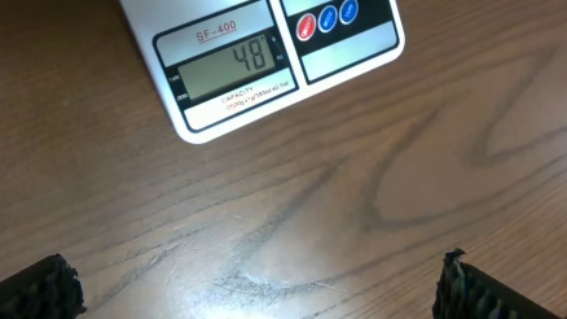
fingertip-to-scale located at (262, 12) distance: 169 mm
